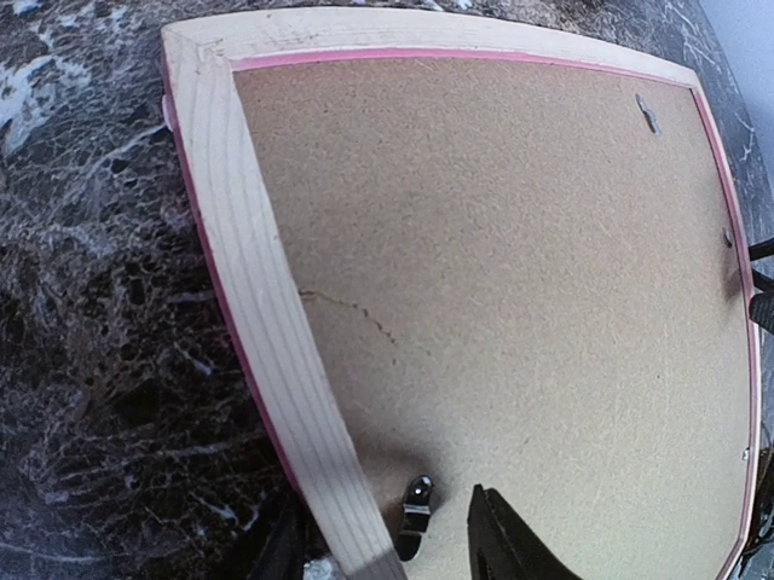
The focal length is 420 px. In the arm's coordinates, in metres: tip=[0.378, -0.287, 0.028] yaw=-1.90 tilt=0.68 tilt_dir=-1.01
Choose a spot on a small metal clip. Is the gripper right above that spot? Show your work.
Small metal clip: at (415, 525)
Spot straight below the gripper: (380, 506)
Offset right in the picture ≈ 0.013 m
Offset up in the picture ≈ -0.010 m
Picture right, in the arm's axes = (cos(yaw), sin(yaw)) = (cos(-1.90), sin(-1.90)) = (-0.323, -0.946)
Picture up, in the arm's axes = (-sin(yaw), cos(yaw)) = (0.946, -0.323)
Move = offset right × picture right + offset up × picture up = 0.013 × (-0.323, -0.946) + (-0.010) × (0.946, -0.323) = (-0.014, -0.009) m
Goal = tip + move = (0.378, -0.287) + (-0.014, -0.009) = (0.364, -0.296) m
Distance to move = √((-0.014)² + (-0.009)²) = 0.017 m
Lined up (within 0.02 m)? 0.017 < 0.02, so yes
